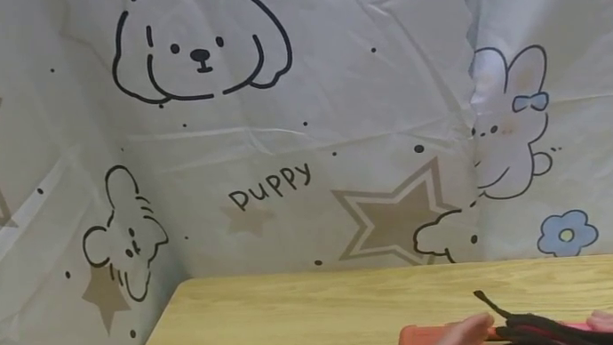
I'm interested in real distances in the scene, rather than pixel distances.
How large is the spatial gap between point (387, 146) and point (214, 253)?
37.0 cm

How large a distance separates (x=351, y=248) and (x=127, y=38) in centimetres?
44.9

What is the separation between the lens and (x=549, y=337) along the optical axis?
1.028ft

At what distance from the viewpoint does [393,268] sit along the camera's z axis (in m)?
0.734

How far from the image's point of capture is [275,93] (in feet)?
2.031

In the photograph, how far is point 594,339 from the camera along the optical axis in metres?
0.279

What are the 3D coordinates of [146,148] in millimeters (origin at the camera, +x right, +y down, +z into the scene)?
(-235, -36, 689)

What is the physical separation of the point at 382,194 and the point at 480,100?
0.197 meters

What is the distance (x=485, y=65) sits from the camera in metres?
0.577

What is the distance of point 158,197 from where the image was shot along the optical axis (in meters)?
0.737

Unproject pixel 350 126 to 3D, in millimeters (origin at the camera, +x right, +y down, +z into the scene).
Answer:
(62, -69, 623)

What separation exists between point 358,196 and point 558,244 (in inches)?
13.55

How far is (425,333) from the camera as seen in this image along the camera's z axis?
20.75 inches

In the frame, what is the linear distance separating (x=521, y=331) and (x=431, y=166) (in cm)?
33.6

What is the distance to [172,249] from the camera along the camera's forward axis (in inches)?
31.28

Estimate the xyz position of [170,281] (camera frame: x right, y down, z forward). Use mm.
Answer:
(-245, 217, 795)

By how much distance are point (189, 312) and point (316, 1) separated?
542 mm

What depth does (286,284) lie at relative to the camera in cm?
74.4
